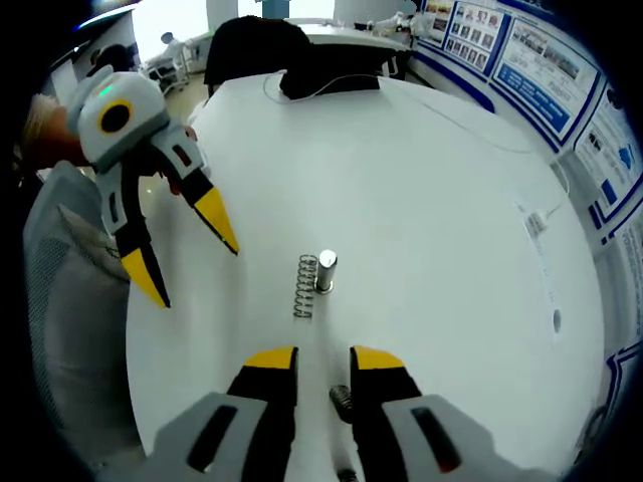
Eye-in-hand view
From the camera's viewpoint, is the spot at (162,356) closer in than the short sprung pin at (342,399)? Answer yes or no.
no
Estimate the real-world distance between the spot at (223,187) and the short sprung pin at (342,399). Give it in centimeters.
24.3cm
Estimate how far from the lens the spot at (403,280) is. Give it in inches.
7.4in
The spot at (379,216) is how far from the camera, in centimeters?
21.8cm
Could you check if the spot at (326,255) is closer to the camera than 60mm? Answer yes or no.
no
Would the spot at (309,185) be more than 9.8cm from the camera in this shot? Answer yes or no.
yes
